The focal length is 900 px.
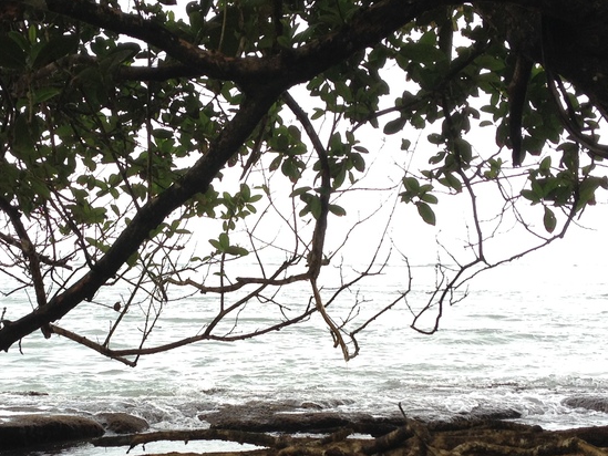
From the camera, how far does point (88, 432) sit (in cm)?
863

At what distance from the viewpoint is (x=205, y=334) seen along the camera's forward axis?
10.5ft

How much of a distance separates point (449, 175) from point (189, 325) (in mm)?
16396

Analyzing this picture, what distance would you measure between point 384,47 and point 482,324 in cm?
1682

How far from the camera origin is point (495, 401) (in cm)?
1138

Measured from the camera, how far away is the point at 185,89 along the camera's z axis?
4827 millimetres

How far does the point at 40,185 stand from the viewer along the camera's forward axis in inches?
149

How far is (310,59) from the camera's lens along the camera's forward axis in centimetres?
291

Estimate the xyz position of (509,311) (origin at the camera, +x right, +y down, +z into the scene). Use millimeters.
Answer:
(5276, 2201, 23747)

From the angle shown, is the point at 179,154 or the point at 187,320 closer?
the point at 179,154

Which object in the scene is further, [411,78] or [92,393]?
[92,393]

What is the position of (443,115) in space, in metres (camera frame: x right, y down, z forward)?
(0.68, -0.54, 4.62)

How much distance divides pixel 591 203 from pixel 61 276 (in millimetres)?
2775

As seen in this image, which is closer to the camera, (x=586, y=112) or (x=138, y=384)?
(x=586, y=112)

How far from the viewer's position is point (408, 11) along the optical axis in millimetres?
2967

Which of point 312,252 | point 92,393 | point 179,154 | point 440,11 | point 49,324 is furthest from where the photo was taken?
point 92,393

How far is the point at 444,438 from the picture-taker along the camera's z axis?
416 cm

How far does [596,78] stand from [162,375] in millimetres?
10798

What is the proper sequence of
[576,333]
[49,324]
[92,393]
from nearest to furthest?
[49,324] → [92,393] → [576,333]

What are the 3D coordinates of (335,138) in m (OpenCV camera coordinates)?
(0.14, -0.43, 4.54)

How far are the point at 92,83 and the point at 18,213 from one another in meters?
0.84

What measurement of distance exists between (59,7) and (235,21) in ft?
3.44

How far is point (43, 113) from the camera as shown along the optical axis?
4.54 m
